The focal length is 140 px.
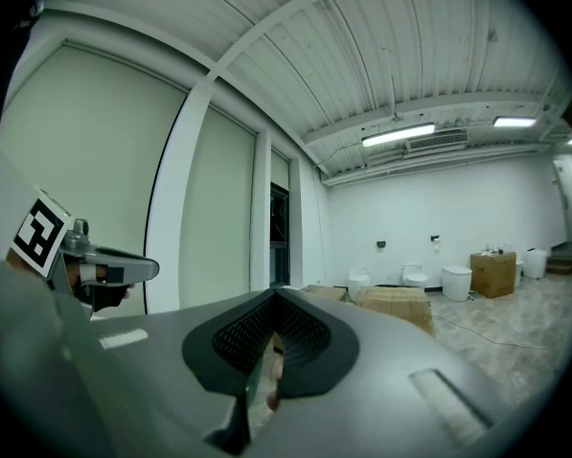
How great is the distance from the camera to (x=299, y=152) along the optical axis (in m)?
2.198

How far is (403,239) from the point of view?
7.489 feet

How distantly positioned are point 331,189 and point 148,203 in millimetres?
3211

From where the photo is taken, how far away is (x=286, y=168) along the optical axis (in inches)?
87.38

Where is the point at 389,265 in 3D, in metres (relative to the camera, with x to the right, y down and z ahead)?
(1.935, 0.708, 2.388)

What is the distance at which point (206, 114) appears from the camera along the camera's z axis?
3.506ft

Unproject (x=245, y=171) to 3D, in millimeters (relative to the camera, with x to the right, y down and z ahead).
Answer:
(-444, -643, 1487)

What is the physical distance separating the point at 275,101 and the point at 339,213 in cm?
239.6

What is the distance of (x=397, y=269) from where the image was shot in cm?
230.2

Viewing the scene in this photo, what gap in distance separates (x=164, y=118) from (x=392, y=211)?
351.3cm

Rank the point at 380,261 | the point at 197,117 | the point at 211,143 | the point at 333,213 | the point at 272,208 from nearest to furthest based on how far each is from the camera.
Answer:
1. the point at 197,117
2. the point at 211,143
3. the point at 272,208
4. the point at 380,261
5. the point at 333,213

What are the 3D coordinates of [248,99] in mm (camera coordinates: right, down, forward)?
(-424, -1540, 1302)

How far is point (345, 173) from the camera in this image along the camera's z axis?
2679 mm

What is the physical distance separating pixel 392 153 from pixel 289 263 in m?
2.632

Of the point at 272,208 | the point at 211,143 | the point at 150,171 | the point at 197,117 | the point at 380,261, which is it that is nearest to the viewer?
the point at 150,171

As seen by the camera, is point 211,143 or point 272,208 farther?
point 272,208

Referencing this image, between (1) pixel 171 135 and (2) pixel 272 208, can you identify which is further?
(2) pixel 272 208

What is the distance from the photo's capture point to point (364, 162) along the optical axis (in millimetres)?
2632

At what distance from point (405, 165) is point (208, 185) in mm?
3027

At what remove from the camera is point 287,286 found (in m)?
2.032

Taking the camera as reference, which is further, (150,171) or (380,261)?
(380,261)

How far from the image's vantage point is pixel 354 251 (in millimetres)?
2772

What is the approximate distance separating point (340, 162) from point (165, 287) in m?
3.246
